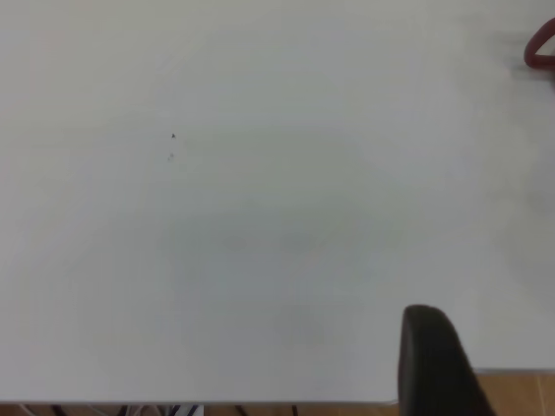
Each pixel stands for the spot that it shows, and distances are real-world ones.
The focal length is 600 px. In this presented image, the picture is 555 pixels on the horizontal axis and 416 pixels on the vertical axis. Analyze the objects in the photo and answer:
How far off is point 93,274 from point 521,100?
1.340 ft

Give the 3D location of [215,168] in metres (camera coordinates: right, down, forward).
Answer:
(-0.055, -0.035, 0.535)

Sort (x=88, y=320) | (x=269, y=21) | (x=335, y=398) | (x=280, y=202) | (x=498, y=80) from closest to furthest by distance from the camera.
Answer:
(x=335, y=398)
(x=88, y=320)
(x=280, y=202)
(x=498, y=80)
(x=269, y=21)

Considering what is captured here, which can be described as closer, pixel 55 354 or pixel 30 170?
pixel 55 354

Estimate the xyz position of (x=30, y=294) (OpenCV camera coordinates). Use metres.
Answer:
(-0.197, 0.069, 0.490)

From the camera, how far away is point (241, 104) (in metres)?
0.56

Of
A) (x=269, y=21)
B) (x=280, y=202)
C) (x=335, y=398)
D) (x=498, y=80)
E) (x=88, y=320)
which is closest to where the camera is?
(x=335, y=398)

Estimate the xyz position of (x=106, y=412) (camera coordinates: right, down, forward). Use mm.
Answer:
(-365, 440, 1307)

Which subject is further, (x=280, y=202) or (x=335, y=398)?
(x=280, y=202)

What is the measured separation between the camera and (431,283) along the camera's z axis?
0.48 meters

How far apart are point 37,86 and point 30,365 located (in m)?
0.26

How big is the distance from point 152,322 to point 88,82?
24.6 centimetres

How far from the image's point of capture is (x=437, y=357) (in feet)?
0.33

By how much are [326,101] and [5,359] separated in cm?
34.5

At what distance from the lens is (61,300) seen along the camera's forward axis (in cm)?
48.7

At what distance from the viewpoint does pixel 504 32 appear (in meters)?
0.59

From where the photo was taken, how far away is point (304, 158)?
1.761ft

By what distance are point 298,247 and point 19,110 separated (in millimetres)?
291

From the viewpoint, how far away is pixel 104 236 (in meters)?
0.51

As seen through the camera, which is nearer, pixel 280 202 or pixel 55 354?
pixel 55 354

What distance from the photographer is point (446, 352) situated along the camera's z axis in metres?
0.10

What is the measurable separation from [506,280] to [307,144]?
20.4 cm

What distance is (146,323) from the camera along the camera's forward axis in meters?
0.48
